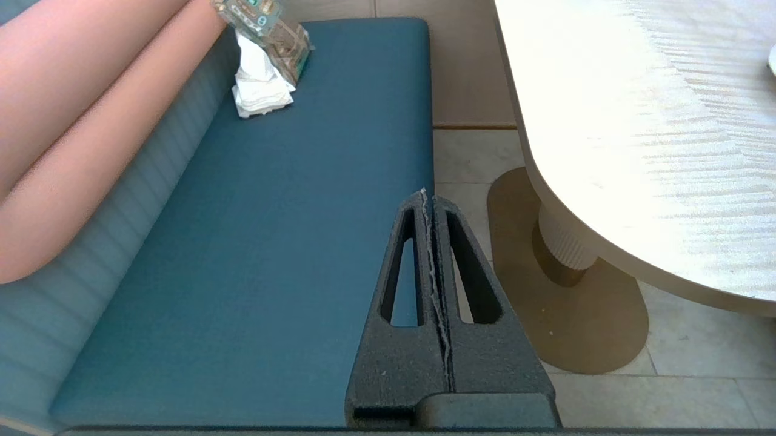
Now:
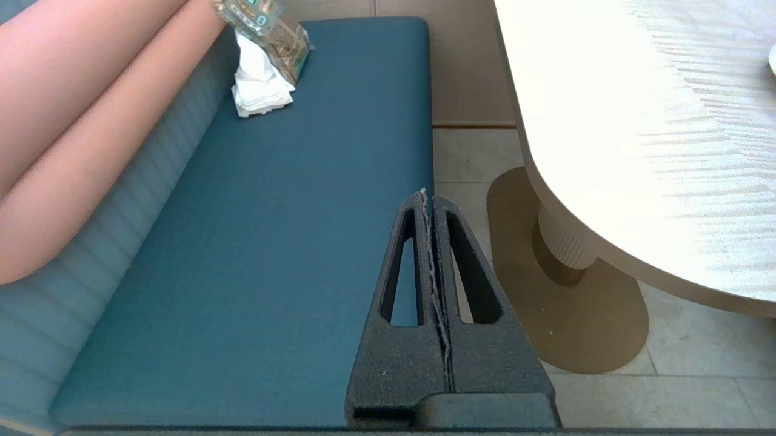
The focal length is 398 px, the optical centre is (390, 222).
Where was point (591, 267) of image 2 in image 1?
[591, 268]
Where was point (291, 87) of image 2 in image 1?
[291, 87]
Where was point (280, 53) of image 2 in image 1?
[280, 53]
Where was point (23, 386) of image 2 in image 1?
[23, 386]
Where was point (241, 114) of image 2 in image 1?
[242, 114]
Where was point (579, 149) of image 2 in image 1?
[579, 149]
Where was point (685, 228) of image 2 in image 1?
[685, 228]
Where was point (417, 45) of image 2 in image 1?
[417, 46]
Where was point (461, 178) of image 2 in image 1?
[461, 178]
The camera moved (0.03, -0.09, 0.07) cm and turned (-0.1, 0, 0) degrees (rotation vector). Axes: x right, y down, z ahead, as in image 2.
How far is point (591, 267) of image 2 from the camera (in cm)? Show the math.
In image 1: (591, 268)
Lens distortion: small
With the camera's turn undone = (591, 268) rotated by (0.1, 0, 0) degrees = (591, 267)
Disparity in x = 591 - 591 = 0 px, too small to triangulate
Depth by eye: about 119.3 cm
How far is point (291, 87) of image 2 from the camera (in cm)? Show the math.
In image 1: (291, 87)
Lens distortion: small
With the camera's turn undone = (291, 87) rotated by (0.1, 0, 0) degrees = (291, 86)
Disparity in y = 86 - 87 = -1 px, too small to triangulate
Depth by eye: about 103.3 cm
